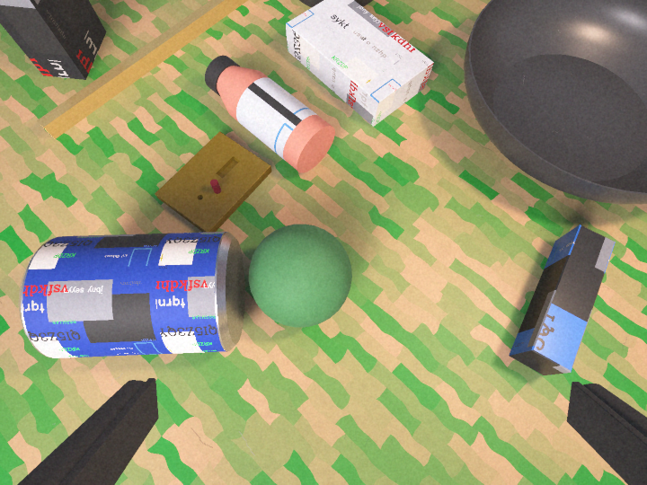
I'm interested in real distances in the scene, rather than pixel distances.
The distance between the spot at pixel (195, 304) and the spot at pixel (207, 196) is 11.8 centimeters.
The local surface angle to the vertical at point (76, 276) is 88°.
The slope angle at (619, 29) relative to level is 46°.
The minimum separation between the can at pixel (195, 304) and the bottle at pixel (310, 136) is 7.6 centimeters.
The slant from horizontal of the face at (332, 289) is 49°.
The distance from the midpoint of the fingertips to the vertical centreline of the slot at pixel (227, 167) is 19.1 centimeters.
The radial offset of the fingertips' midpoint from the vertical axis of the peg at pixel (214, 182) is 17.5 centimeters.
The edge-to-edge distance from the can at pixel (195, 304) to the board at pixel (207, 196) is 2.2 centimeters.
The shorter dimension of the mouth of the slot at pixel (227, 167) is 0.7 centimeters.
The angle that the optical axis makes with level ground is 68°.
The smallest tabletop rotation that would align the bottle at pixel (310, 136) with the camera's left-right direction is 43°.
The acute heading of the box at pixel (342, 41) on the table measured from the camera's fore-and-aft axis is 45°.
